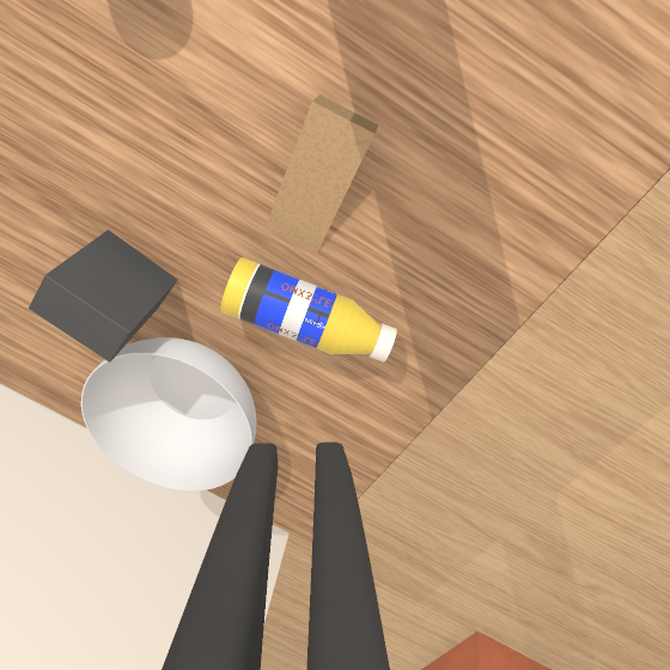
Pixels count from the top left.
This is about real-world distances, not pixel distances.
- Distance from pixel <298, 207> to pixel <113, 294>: 157 mm
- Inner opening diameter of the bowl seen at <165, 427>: 153 mm
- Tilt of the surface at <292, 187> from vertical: 75°
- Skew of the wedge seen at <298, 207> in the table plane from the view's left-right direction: 65°
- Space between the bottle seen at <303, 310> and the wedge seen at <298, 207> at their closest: 25 mm
